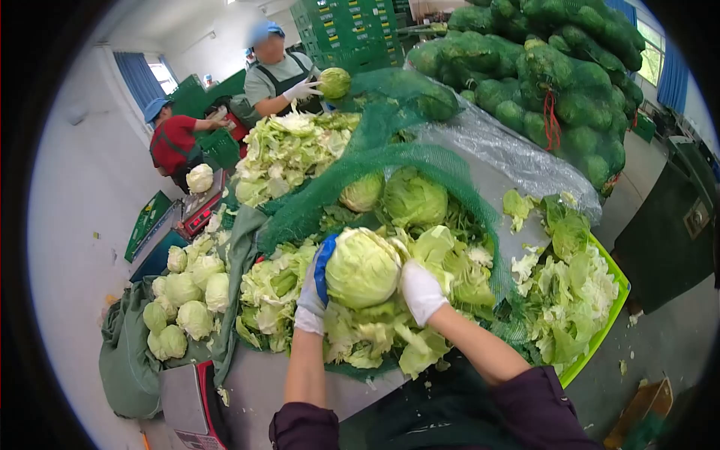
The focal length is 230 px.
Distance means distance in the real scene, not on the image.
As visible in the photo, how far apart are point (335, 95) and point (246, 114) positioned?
1.747 meters

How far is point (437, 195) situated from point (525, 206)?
1.047 ft

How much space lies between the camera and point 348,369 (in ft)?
1.476

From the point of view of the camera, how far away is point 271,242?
0.601 metres

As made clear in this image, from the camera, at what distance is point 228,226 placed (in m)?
0.785

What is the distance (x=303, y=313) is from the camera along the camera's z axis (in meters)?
0.373

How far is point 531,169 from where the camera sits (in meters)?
0.662

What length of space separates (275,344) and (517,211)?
0.783 metres

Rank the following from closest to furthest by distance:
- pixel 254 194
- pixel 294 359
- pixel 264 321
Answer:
pixel 294 359
pixel 264 321
pixel 254 194

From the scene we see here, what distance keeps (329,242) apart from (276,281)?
0.819ft

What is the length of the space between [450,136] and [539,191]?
0.417 metres

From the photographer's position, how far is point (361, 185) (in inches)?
24.10

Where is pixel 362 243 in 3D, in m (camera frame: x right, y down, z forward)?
(-0.031, 0.011, 0.402)

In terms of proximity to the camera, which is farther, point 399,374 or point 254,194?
point 254,194

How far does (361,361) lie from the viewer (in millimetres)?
452

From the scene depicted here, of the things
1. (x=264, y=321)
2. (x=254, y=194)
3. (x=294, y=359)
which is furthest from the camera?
(x=254, y=194)

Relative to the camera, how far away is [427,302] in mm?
375

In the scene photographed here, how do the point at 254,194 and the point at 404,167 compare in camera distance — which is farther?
the point at 254,194

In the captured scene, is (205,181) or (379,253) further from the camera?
(205,181)

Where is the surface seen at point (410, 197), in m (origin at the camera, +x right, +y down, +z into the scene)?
(0.070, -0.091, 0.526)

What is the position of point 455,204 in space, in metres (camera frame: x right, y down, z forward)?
(0.221, -0.096, 0.653)

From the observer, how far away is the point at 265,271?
55.4cm

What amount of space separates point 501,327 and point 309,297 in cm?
44.0
